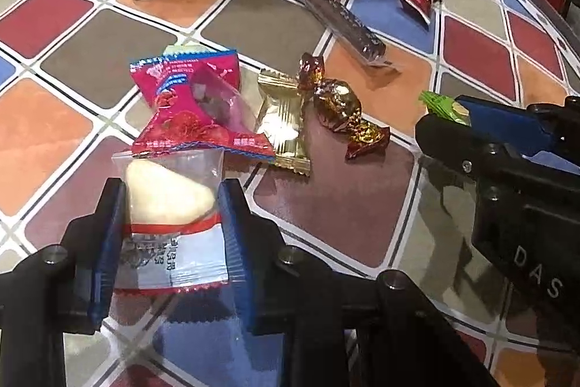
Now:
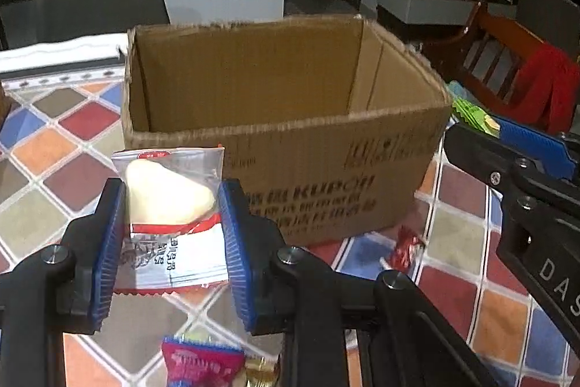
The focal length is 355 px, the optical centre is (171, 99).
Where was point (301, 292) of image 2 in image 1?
on the gripper
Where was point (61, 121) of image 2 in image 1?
out of view
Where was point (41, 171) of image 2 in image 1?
out of view
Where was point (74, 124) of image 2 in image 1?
out of view
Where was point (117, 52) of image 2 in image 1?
out of view
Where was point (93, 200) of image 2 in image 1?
out of view
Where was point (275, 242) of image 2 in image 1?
on the gripper
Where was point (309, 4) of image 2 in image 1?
out of view
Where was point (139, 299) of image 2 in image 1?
[117, 30]
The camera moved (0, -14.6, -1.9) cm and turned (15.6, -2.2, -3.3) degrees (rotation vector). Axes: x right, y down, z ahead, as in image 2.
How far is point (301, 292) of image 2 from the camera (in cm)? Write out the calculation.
In image 1: it moves with the camera, so can't triangulate
Depth: about 6.3 cm
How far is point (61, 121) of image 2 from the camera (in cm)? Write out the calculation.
In image 1: out of view, so can't triangulate
Depth: about 46.3 cm
